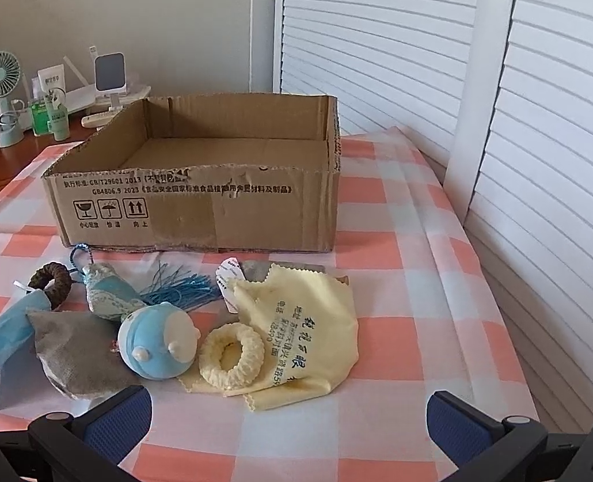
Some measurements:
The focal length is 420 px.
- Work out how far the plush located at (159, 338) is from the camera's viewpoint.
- 9.1 in
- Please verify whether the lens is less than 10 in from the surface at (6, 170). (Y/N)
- N
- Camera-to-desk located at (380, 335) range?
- 11.4 in
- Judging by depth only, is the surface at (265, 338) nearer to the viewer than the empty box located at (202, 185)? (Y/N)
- Y
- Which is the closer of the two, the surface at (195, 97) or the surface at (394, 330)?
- The surface at (394, 330)
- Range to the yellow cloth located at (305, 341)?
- 10.6 in
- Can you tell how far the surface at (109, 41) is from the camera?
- 37.0 in
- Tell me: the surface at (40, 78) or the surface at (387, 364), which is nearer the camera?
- The surface at (387, 364)
